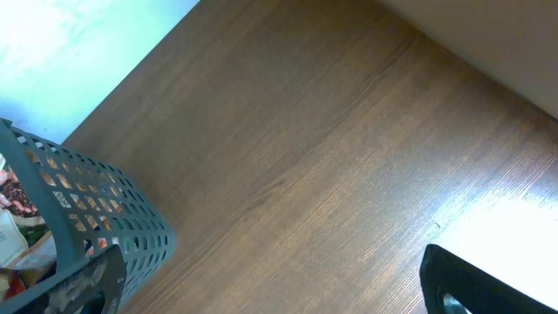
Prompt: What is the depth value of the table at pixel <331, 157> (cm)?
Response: 50.6cm

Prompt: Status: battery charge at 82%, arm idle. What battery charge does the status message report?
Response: 82%

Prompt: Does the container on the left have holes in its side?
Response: Yes, its side is covered in small holes.

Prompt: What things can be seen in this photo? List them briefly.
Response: A filled plastic basket, a brown wood-grain surface, dark gripper fingers

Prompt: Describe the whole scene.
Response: A brown wood-grain surface fills most of the view, with bright light reflecting off its lower right. A dark grey-green plastic basket with holes in its side stands at the left, holding some packaged-looking items. Dark gripper fingers show along the bottom edge, and a pale blue-white area is in the upper left corner.

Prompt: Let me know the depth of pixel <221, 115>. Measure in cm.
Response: 56.3cm

